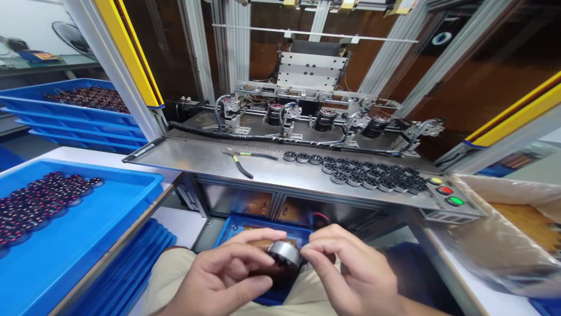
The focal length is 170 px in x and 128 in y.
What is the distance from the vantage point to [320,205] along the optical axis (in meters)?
1.132

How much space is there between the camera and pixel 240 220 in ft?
3.453

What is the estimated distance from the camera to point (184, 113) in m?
0.638

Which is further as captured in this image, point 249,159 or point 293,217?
point 293,217

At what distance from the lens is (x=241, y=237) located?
0.641ft

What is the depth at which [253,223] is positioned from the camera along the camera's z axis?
105.4 cm

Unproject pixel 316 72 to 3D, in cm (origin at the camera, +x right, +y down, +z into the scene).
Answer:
(14.3, -45.7, 66.4)

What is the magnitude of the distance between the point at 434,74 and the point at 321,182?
2.586ft

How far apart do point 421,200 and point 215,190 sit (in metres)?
0.911

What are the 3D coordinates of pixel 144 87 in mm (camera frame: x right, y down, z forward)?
(-325, -222, 357)

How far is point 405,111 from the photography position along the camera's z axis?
813 mm

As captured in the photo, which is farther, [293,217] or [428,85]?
[293,217]

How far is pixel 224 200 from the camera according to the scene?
1.083 metres

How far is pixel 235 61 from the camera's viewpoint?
3.263 feet

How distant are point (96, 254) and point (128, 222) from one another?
80mm

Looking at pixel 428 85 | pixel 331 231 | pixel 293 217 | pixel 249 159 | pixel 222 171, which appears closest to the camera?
pixel 331 231

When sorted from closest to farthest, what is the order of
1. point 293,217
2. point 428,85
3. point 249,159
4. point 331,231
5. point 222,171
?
point 331,231 → point 222,171 → point 249,159 → point 428,85 → point 293,217

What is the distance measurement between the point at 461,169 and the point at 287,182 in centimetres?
49.1

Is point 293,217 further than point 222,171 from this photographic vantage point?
Yes

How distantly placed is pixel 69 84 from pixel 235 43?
89.5 cm

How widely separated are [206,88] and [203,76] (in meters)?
0.068

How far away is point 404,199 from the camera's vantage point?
434mm

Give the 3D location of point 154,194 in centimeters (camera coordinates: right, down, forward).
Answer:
(-34.3, 13.2, 42.5)
